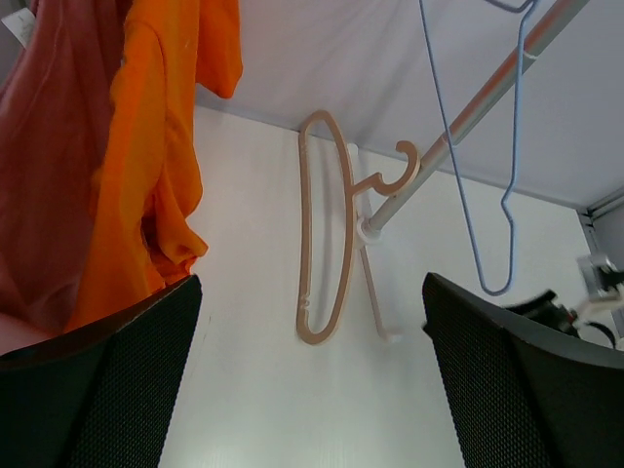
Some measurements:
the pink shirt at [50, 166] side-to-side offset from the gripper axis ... Left: 0.152 m.
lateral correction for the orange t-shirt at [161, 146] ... Left.
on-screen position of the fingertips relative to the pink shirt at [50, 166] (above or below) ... Below.
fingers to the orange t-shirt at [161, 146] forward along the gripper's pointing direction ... 0.102 m.
